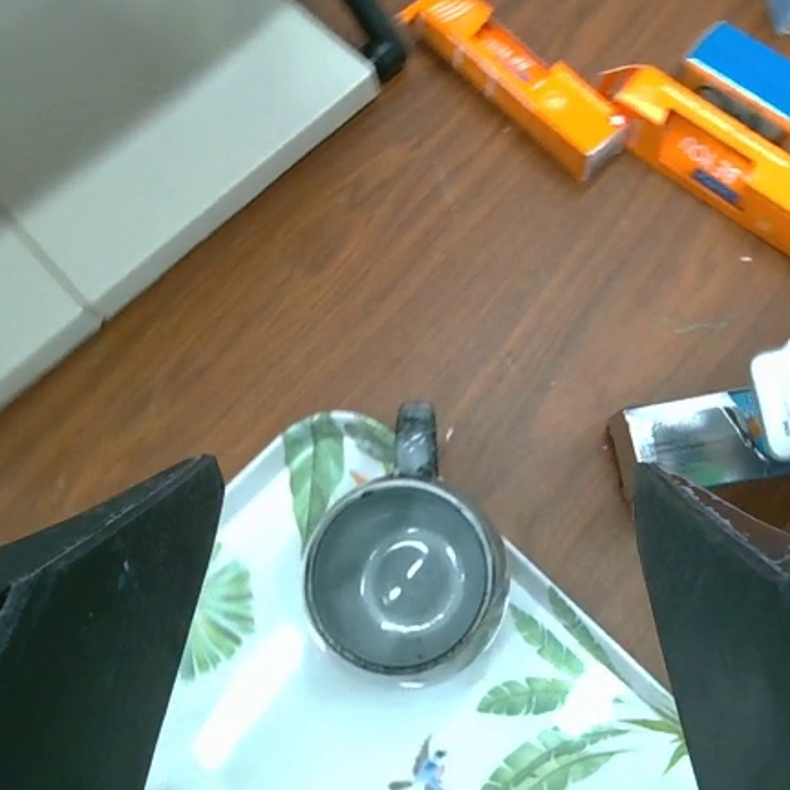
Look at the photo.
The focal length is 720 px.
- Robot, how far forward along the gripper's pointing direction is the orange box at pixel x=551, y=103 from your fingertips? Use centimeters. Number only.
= 33.1
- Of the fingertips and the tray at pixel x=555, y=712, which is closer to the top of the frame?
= the fingertips
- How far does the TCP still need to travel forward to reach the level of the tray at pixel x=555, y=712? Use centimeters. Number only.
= 2.4
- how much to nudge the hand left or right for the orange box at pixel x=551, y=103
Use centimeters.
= right by 6.5
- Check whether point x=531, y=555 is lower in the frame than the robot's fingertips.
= yes
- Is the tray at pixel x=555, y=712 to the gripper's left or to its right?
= right
